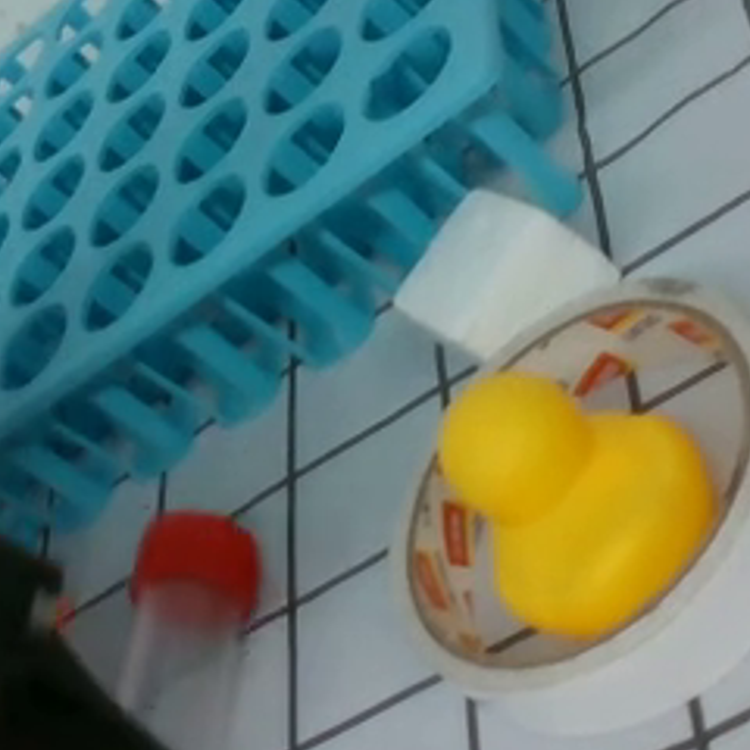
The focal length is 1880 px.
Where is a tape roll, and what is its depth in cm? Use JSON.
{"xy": [670, 345], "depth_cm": 37.0}
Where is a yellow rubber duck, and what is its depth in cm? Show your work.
Pixel: (598, 501)
Endpoints: (440, 468), (695, 555)
Apparent size = sqrt((695 - 440)^2 + (555 - 468)^2) = 269 px
Real size: about 4.8 cm
Distance = focal length * real size / apparent size = 1880 * 4.8 / 269 = 33.5 cm
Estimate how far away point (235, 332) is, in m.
0.46
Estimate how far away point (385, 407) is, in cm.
43.8
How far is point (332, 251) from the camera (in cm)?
44.6
